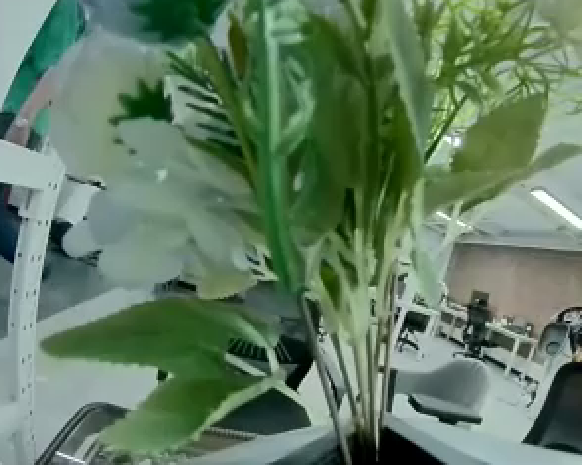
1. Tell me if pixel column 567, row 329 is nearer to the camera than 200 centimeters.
No.
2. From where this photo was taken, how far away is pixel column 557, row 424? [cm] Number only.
56.7
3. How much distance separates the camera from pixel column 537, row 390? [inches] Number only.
111.4
